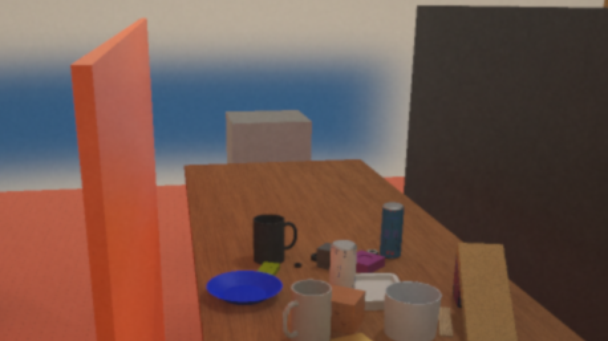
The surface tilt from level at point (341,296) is 2 deg.
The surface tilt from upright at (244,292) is 90 deg.
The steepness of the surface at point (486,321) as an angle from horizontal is 32 deg.
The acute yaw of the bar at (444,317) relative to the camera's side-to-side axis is 81 deg.
